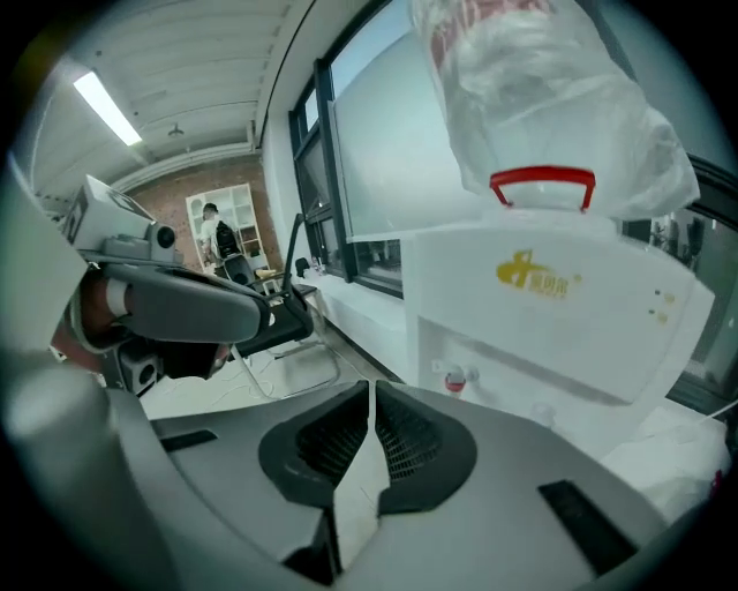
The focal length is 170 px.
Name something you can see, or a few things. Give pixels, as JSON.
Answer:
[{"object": "white water dispenser", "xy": [542, 313]}]

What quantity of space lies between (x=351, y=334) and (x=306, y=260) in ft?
4.432

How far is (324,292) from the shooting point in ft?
4.884

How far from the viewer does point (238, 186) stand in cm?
203.9

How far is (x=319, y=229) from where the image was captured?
2.003 metres

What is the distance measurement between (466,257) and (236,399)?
1.442 m

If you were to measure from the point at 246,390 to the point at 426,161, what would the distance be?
1.777 metres

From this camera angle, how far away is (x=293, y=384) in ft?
3.386

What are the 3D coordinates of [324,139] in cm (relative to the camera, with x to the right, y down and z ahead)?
(-39.6, -131.2, 112.8)

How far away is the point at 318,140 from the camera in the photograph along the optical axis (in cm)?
133.5

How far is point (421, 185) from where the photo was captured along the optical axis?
797 mm

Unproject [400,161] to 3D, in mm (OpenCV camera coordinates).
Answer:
(159, -762, 825)

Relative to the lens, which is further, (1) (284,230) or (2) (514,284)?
(1) (284,230)

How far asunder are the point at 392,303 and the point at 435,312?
917 millimetres

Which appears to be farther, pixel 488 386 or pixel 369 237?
pixel 369 237

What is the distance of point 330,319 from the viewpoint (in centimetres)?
155.7

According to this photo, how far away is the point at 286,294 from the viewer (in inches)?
29.09

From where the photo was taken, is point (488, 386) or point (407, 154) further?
point (407, 154)
